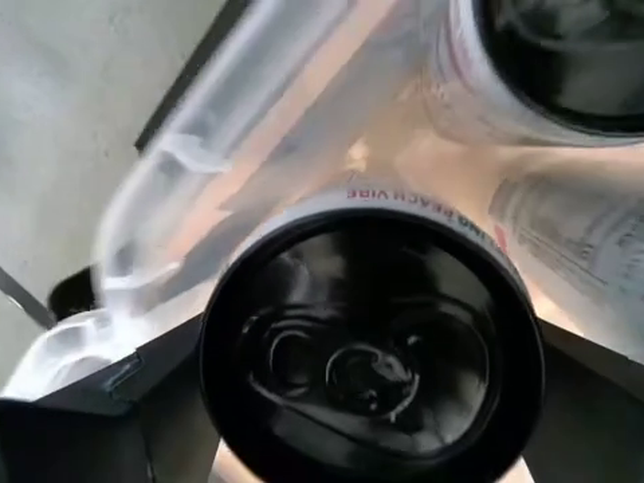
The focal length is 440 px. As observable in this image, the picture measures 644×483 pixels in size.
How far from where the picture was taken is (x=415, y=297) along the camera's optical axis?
0.079 metres

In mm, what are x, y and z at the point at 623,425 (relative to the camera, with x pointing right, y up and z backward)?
(42, -26, -62)

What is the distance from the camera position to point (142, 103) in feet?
3.330

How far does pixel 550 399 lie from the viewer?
0.078 m

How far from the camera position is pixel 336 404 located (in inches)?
3.11

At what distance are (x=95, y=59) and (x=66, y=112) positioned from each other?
0.155 meters

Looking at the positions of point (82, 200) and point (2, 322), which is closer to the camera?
point (82, 200)

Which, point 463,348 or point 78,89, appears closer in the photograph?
point 463,348

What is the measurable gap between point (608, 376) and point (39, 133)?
129.9 centimetres

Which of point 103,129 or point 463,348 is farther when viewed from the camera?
point 103,129

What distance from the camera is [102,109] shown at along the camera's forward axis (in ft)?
3.385

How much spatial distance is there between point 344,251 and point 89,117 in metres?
1.164

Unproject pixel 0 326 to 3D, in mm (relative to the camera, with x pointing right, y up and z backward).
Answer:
(-961, -254, -1251)

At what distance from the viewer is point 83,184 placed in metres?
1.096

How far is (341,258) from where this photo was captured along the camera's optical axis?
0.257 feet

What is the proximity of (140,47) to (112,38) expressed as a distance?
0.071 meters

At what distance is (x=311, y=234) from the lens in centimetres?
7.8

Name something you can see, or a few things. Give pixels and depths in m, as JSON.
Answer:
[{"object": "black-topped soda can", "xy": [370, 352], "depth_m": 0.078}]
